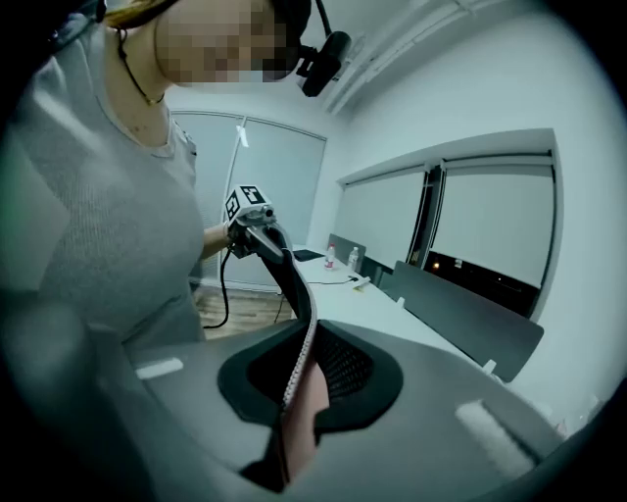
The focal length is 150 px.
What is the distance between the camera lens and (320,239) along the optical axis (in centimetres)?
209.4

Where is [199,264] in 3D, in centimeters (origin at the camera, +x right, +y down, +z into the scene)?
(-160.4, 23.0, 172.9)

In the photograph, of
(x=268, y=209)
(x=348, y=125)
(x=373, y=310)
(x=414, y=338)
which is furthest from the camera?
(x=348, y=125)

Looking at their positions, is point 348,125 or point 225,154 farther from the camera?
point 348,125

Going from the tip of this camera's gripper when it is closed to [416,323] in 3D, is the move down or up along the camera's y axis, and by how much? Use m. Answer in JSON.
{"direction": "down", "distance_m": 0.324}

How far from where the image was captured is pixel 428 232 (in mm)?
897

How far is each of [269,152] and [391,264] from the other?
1.897 m

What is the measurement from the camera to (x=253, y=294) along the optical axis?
186.7 centimetres

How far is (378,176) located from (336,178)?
0.750 meters

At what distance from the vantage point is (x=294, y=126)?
1644 mm

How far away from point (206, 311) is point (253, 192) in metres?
1.670

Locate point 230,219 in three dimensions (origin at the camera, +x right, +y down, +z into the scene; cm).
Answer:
(-17.8, -6.0, 28.3)

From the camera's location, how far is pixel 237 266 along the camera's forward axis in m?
1.872

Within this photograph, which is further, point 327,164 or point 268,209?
point 327,164

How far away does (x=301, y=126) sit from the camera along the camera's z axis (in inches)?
65.90

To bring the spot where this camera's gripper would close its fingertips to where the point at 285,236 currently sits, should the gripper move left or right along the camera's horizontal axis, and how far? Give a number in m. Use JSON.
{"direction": "left", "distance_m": 0.060}

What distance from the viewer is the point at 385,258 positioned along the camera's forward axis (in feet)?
3.847

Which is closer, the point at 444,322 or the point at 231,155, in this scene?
the point at 444,322

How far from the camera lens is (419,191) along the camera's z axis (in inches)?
35.81

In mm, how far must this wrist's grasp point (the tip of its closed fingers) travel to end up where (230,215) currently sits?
275

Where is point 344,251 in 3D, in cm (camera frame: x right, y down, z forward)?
(29.0, 3.9, 147.0)

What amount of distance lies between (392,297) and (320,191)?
5.261 feet

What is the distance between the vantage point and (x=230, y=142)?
1498 millimetres

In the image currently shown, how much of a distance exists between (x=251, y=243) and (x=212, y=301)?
1.786 m

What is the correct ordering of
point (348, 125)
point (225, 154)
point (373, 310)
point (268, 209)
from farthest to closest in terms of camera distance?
point (348, 125) > point (225, 154) > point (373, 310) > point (268, 209)

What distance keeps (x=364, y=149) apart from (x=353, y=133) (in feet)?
1.844

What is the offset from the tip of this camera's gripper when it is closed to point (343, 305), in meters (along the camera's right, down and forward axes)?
(0.146, 0.237, 0.600)
